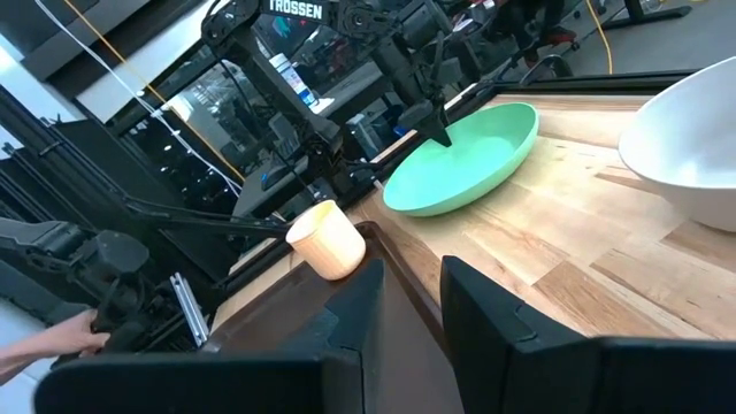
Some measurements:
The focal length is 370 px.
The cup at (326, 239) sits 50 centimeters from the camera.
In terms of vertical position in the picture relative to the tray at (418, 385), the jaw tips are further up.
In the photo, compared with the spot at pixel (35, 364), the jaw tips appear higher.
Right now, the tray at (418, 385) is 25 centimeters from the gripper tips.
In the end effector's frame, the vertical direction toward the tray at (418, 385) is down.
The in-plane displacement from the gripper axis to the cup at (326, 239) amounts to 8 centimeters to the left and 16 centimeters down.
